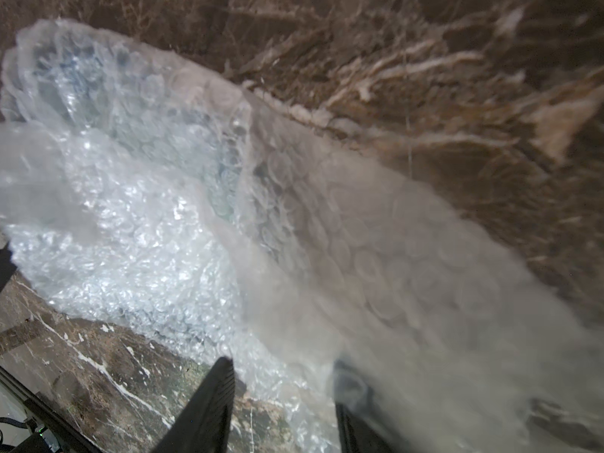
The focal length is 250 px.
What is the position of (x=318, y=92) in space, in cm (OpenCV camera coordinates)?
(0.6, -4.7, 9.6)

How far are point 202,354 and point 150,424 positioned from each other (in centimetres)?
15.0

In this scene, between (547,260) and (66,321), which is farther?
(66,321)

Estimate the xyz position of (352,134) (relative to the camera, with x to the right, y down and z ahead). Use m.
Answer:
(0.018, -0.032, 0.096)

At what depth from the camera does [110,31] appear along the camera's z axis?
12.5 centimetres

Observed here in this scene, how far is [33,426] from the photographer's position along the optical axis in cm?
39.2

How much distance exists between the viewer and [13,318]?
13.21 inches

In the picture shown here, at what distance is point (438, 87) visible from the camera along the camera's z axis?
0.083 meters

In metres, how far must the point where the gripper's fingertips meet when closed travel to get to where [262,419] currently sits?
0.096

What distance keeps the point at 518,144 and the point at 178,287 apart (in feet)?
0.528

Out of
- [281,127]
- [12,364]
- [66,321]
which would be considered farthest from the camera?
[12,364]

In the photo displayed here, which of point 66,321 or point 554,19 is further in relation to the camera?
point 66,321

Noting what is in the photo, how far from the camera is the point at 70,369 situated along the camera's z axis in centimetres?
29.3

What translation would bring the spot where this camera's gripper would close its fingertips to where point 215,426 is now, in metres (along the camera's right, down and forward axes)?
(-0.018, 0.003, -0.024)

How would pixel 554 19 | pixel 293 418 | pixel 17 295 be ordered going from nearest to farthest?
pixel 554 19, pixel 293 418, pixel 17 295

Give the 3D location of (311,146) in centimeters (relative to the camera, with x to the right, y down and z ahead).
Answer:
(0.3, -3.1, 10.4)

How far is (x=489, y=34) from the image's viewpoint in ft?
0.247

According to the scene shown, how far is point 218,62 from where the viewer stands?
108 mm

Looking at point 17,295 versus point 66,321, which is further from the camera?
point 17,295

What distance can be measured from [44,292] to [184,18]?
0.521 feet

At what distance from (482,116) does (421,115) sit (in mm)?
16

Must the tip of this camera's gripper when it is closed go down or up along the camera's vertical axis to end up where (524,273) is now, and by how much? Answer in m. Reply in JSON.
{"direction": "up", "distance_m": 0.036}

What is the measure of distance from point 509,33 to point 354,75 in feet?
0.137

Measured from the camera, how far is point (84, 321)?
0.772 ft

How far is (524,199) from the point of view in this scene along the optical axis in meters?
0.083

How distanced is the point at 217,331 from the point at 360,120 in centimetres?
13.6

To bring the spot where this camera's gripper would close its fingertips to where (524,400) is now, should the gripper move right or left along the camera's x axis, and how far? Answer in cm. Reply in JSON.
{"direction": "right", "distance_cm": 8.8}
